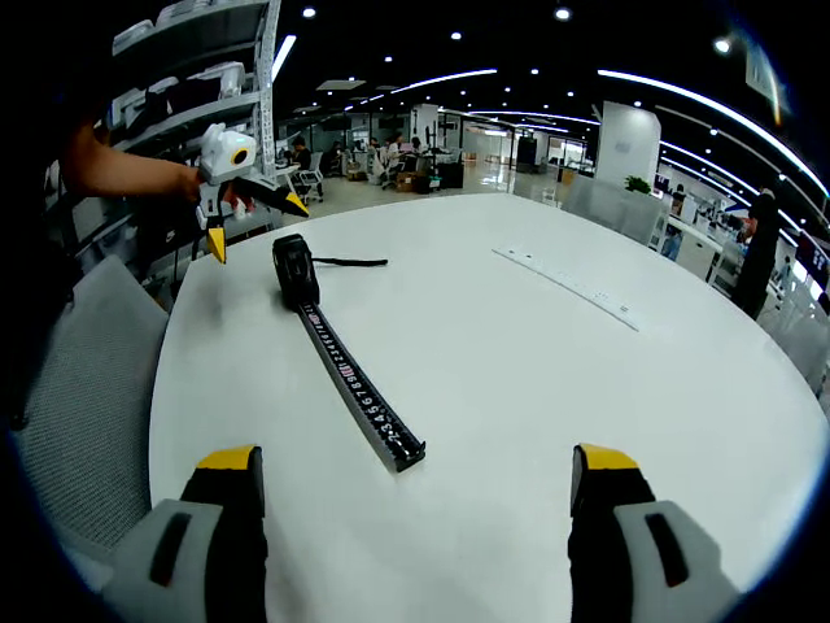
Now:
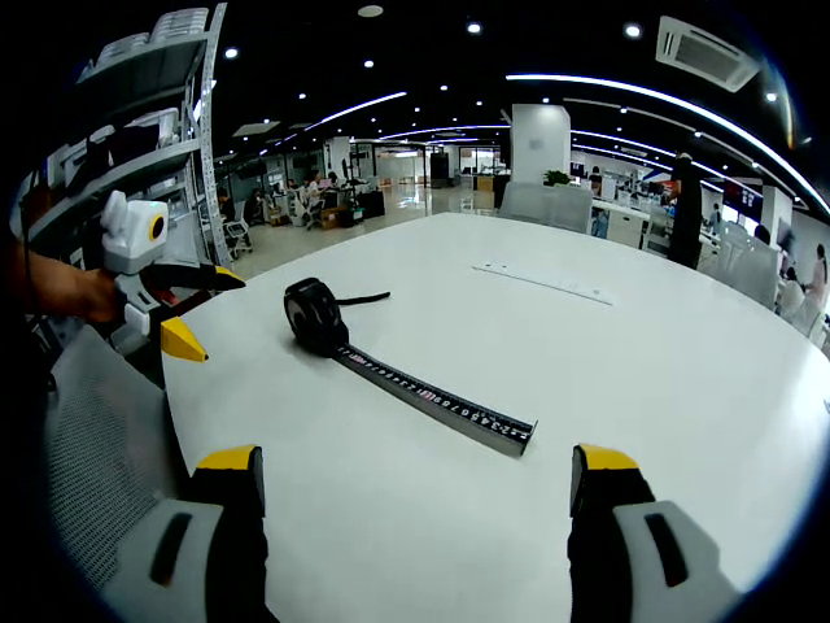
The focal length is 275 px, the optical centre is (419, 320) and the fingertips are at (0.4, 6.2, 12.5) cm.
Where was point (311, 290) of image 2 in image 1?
[291, 245]
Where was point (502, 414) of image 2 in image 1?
[401, 418]
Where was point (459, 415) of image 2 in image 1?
[359, 403]
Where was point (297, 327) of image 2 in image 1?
[279, 278]
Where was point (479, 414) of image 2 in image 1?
[379, 408]
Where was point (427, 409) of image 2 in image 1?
[340, 386]
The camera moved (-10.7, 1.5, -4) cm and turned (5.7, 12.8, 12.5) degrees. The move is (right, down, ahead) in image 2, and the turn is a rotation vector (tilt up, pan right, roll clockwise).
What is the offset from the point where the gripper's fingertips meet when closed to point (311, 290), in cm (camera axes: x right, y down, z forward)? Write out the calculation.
Same point in image 1: (291, 245)
Lens distortion: too large to triangulate
Depth by eye ≈ 29.9 cm
Right of the camera ≈ -12.5 cm
Down from the camera ≈ -3.6 cm
Offset = (right, down, depth) - fingertips = (-12.5, -3.6, 29.9) - (0.4, 6.2, 12.5) = (-12.9, -9.8, 17.4) cm
Between the fingers? no
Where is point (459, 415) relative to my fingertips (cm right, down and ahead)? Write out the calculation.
Same point in image 1: (359, 403)
Lens distortion: small
Corrected for the turn = (359, 403) rotated by (-5.7, -12.8, -12.5) degrees = (312, 461)
Shift in x = 312 - 459 = -147 px
Pixels from centre = 312 - 419 = -107 px
Depth = (focal length * move right - pixels from centre * move ahead) / shift = (275 * (-10.7) - (-107) * (-4)) / (-147) = (-2942.5 - 428) / (-147) = -3370.5 / (-147) = 22.9 cm
Right of the camera ≈ 3.5 cm
Down from the camera ≈ 8.3 cm
Offset = (right, down, depth) - fingertips = (3.5, 8.3, 22.9) - (0.4, 6.2, 12.5) = (3.1, 2.1, 10.4) cm
Between the fingers? no
